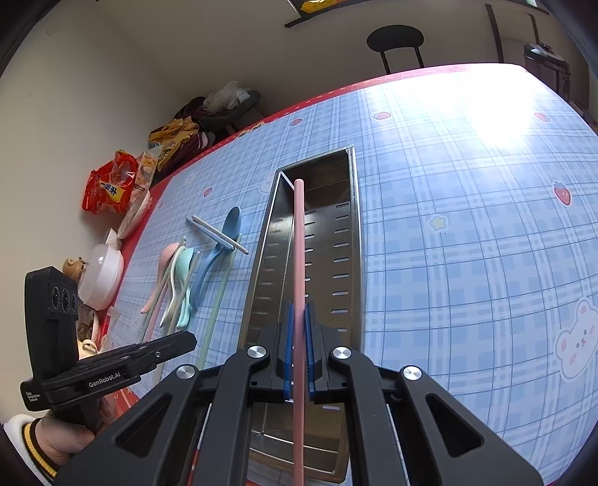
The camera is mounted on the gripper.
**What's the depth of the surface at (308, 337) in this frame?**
9.3 centimeters

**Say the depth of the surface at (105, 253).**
48.6 centimeters

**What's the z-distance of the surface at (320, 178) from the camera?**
26.0 centimeters

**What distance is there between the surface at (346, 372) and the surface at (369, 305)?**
11.0 centimeters

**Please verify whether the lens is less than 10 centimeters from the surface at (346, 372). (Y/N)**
Y

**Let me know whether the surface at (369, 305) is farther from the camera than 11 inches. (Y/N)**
N

